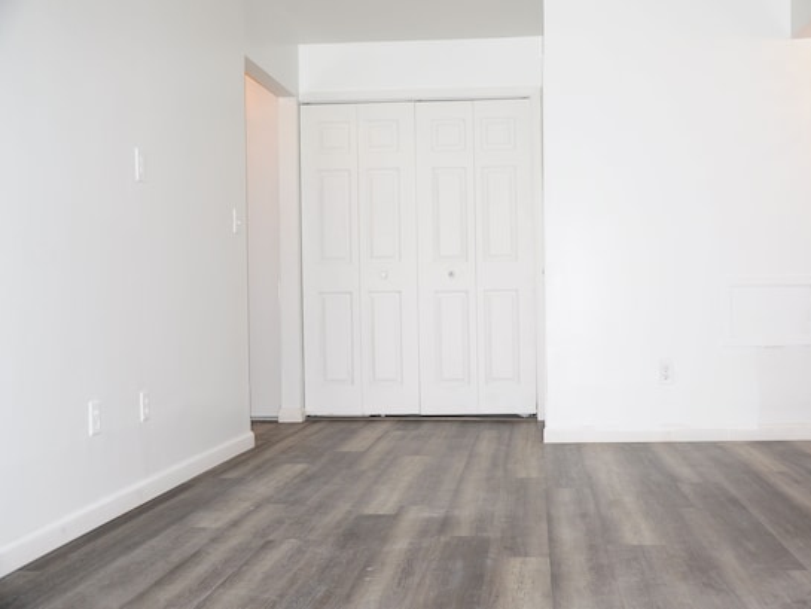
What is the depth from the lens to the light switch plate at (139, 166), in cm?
338.5
